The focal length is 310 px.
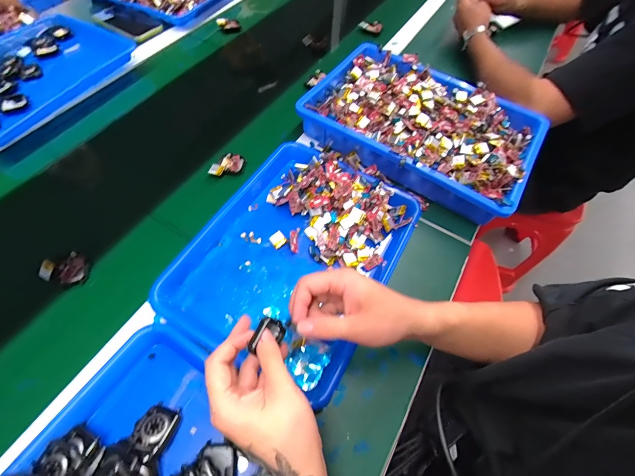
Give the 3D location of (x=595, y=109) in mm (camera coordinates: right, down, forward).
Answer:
(480, -222, 536)

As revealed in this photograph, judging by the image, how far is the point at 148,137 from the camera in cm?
136.9

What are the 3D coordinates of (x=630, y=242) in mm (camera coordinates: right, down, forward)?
(1511, 20, 1495)

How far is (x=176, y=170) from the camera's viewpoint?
145.8cm

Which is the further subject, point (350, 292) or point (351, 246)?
point (351, 246)

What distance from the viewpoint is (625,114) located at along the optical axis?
54.2 centimetres

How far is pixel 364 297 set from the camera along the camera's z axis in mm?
291

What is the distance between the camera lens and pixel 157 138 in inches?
54.57

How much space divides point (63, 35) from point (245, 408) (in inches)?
32.25

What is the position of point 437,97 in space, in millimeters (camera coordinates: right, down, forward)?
(214, -251, 553)

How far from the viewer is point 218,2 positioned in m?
0.763

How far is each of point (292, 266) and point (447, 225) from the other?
9.84 inches

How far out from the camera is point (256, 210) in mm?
474

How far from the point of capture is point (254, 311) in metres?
0.394

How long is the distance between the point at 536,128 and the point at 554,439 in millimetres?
470

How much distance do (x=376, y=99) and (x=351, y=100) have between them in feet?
0.160

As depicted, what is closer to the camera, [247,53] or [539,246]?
[539,246]

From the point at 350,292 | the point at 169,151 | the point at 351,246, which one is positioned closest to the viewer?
the point at 350,292

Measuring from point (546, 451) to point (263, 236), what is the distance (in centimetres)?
38.5

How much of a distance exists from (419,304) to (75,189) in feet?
3.930

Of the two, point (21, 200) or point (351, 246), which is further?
point (21, 200)

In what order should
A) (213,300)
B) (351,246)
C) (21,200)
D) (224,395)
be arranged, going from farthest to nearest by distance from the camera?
(21,200) → (351,246) → (213,300) → (224,395)

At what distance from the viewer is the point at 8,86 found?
54.8cm
